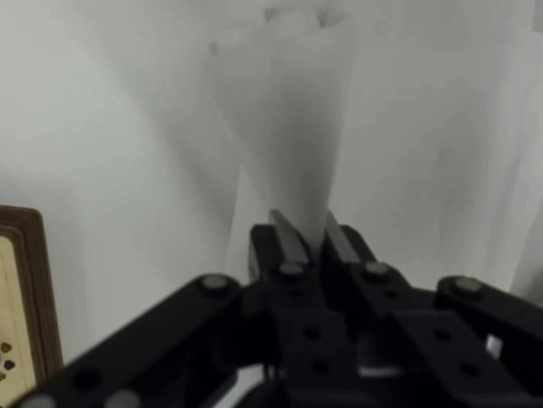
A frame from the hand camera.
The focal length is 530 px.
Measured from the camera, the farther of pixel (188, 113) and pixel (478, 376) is pixel (188, 113).
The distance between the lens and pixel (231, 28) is 220 mm.
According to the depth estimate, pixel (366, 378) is 94 mm from the camera.
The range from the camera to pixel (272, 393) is 94 mm.
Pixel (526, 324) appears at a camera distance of 117 mm.
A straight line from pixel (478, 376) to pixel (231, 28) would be 169 mm long.
